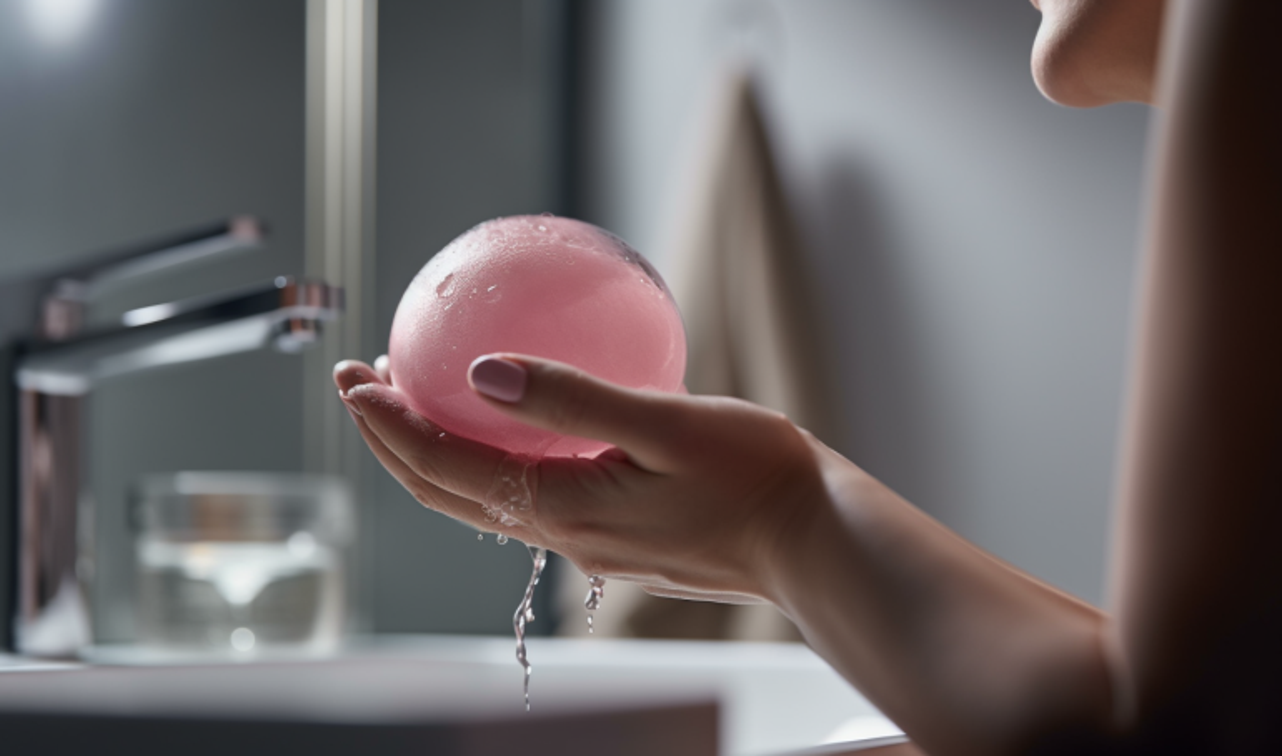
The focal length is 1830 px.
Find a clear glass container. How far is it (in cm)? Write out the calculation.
Pixel: (242, 562)
Edges: (137, 562), (345, 563)
Apparent size = √((345 - 137)² + (563 - 562)²) = 208 px
True size ≈ 9.7 cm
Distance from the camera = focal length × true size / apparent size = 1830 × 9.7 / 208 = 85.3 cm
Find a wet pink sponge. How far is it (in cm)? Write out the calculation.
Pixel: (531, 317)
Edges: (388, 350), (671, 300)
Apparent size = √((671 - 388)² + (350 - 300)²) = 287 px
True size ≈ 9.0 cm
Distance from the camera = focal length × true size / apparent size = 1830 × 9.0 / 287 = 57.4 cm
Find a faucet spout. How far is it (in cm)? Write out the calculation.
Pixel: (182, 333)
Edges: (15, 373), (342, 297)
Apparent size = √((342 - 15)² + (373 - 297)²) = 336 px
True size ≈ 14.3 cm
Distance from the camera = focal length × true size / apparent size = 1830 × 14.3 / 336 = 77.9 cm
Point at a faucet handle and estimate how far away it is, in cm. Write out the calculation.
Pixel: (137, 267)
Edges: (40, 312), (257, 218)
Apparent size = √((257 - 40)² + (312 - 218)²) = 236 px
True size ≈ 10.2 cm
Distance from the camera = focal length × true size / apparent size = 1830 × 10.2 / 236 = 79.1 cm
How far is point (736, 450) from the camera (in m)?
0.534
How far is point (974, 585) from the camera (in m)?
0.507
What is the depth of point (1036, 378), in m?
0.914
